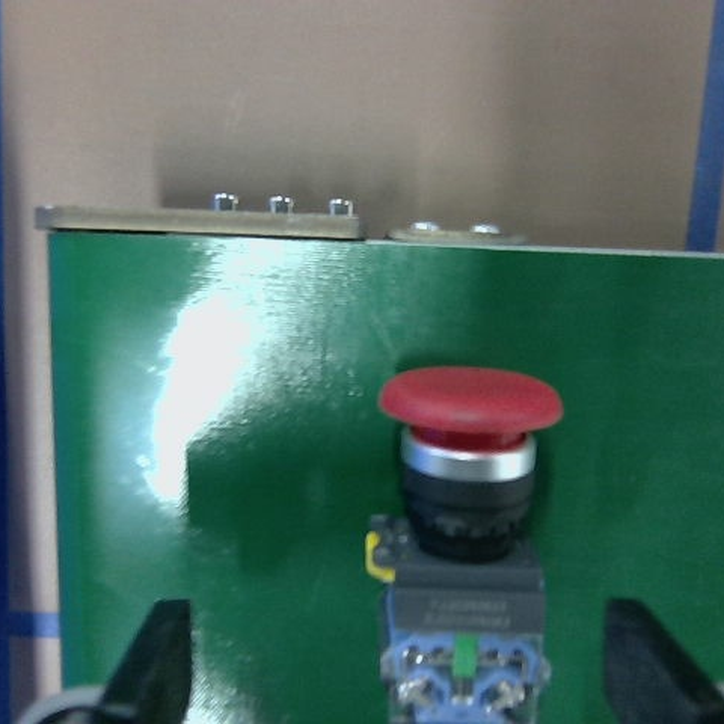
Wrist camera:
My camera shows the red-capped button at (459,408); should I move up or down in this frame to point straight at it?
The answer is up.
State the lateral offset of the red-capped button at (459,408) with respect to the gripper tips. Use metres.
About 0.012m right.
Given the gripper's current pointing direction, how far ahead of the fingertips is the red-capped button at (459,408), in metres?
Roughly 0.006m ahead of the tips.
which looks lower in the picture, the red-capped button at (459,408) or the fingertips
The fingertips are lower in the picture.
